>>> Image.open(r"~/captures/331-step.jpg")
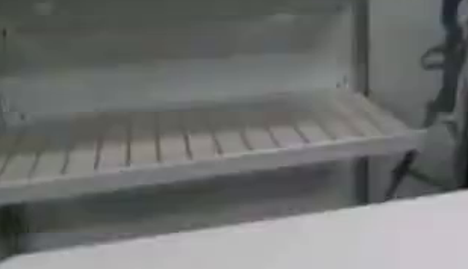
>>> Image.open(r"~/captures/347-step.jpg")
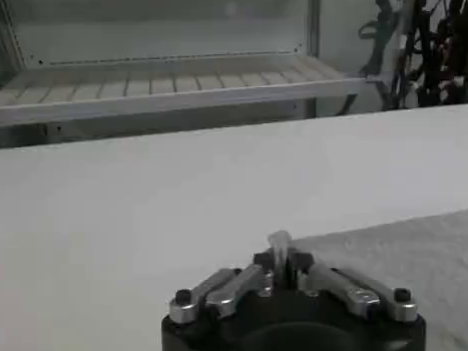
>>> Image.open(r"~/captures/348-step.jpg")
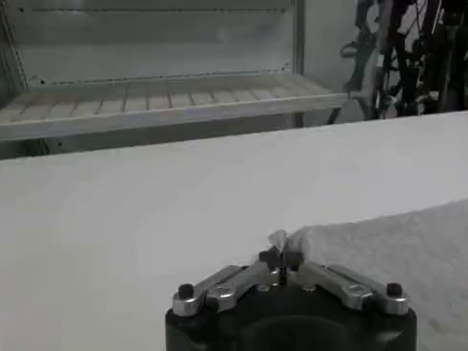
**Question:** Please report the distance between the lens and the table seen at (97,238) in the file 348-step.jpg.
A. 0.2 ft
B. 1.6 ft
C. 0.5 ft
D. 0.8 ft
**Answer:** D.

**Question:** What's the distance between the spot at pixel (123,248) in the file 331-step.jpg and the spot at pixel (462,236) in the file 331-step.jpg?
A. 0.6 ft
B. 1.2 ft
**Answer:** B.

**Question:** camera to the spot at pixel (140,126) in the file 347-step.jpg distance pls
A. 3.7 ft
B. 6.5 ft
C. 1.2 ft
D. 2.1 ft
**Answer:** A.

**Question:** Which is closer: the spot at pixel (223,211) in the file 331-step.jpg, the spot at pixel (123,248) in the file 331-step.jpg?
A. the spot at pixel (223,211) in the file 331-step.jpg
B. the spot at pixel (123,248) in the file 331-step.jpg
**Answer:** B.

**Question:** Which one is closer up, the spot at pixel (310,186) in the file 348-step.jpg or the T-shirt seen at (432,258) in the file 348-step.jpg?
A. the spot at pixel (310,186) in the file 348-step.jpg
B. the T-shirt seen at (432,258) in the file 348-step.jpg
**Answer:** B.

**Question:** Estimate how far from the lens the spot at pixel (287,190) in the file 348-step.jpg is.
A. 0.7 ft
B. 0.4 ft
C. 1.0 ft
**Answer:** C.

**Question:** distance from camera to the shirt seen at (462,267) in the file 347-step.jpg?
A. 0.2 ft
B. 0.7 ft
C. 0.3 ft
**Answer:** B.

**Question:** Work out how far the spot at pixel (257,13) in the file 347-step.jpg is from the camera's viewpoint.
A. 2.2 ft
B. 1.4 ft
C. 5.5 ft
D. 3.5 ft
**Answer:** D.

